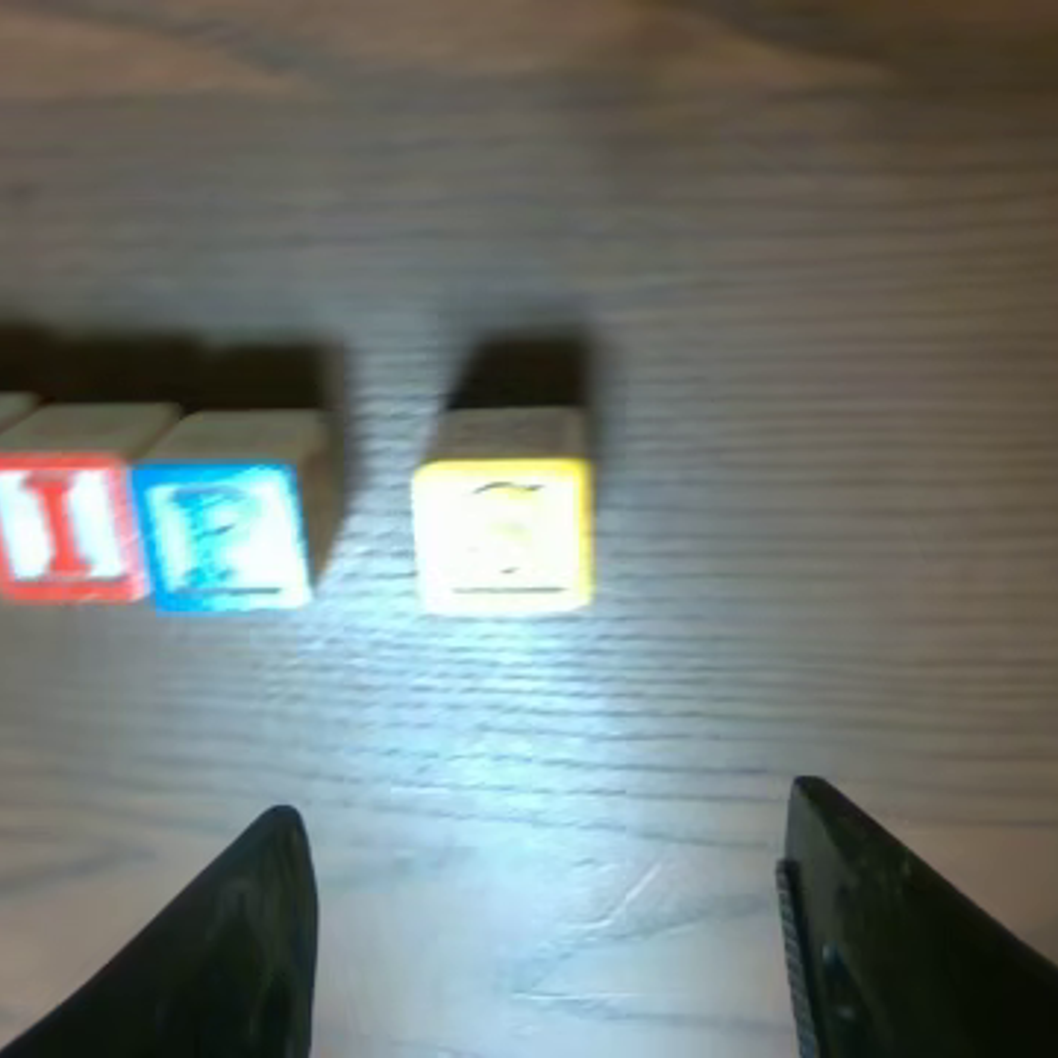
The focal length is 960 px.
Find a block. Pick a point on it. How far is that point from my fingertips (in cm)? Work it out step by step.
Where the fingertips would meet: pixel (520, 874), depth ≈ 9.5 cm
Block: pixel (504, 480), depth ≈ 16.8 cm
Forward = object depth - fingertip depth = 16.8 - 9.5 = 7.3 cm
Right of the fingertips ≈ -0.3 cm
Down from the fingertips ≈ -4.3 cm
Straight-line distance = √(forward² + right² + down²) = √(7.3² + (-0.3)² + (-4.3)²) = 8.5 cm
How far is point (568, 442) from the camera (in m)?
0.176
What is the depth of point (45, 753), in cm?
23.5
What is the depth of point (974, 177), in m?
0.172
